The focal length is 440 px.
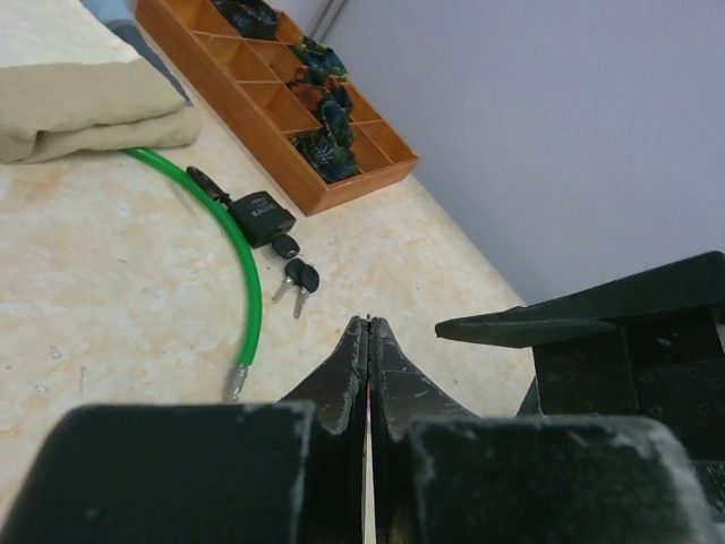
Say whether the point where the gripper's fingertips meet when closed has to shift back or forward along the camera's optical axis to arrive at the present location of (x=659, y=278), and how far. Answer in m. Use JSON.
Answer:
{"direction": "forward", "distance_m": 0.038}

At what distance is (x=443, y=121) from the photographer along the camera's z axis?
767 mm

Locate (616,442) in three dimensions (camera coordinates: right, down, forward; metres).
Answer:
(0.019, 0.013, 0.033)

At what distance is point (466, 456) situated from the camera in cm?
3.3

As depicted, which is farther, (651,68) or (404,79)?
(404,79)

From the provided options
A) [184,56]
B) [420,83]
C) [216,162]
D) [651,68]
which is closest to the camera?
[216,162]

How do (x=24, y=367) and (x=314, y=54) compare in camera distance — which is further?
(x=314, y=54)

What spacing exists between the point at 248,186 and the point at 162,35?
0.766ft

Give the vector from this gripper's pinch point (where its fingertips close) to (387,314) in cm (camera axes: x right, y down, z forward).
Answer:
(2.2, 2.9, 36.0)

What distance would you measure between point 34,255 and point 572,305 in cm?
35.4

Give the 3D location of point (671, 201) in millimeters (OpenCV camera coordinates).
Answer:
(437, -103, 631)

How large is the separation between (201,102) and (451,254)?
0.405 metres

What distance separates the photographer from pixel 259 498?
0.103ft

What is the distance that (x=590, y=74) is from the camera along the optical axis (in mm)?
635

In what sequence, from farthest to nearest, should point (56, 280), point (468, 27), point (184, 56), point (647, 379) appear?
1. point (468, 27)
2. point (184, 56)
3. point (56, 280)
4. point (647, 379)

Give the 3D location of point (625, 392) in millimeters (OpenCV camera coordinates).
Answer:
(118, 55, 201)

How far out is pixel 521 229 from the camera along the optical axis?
2.472 ft

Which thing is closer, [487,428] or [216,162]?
[487,428]

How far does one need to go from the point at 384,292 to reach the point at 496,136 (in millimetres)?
372

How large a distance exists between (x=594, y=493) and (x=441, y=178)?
79.9cm

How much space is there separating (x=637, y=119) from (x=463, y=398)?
46.9cm

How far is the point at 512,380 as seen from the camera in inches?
22.88

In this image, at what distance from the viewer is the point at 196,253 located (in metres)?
0.403

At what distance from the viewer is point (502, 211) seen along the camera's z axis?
2.497 ft

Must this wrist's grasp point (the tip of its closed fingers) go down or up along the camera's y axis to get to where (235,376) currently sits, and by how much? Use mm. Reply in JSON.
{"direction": "down", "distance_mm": 62}

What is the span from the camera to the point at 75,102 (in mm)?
357

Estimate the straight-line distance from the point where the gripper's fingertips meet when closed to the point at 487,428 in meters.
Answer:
0.116
